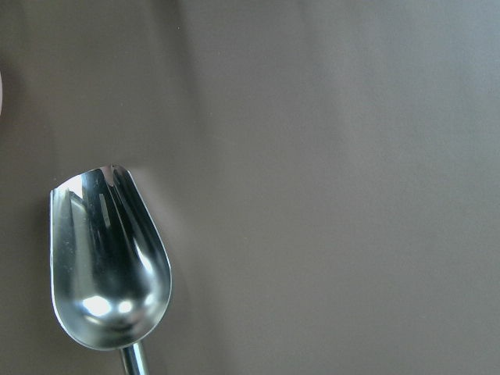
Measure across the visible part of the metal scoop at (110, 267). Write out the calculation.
Actual size ~ 14.8 cm
Edge pixels: (108, 166), (112, 349)
Apparent size = sqrt((112 - 108)**2 + (349 - 166)**2) = 183 px
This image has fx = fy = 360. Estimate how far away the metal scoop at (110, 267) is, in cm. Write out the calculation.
Distance from the camera = focal length * actual size / apparent size = 360 * 14.8 / 183 = 29.1 cm
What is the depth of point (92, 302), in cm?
29.3
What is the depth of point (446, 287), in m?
0.32
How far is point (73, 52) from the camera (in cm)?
31.9
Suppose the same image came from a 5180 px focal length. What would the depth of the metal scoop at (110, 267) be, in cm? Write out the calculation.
Distance from the camera = focal length * actual size / apparent size = 5180 * 14.8 / 183 = 418.9 cm
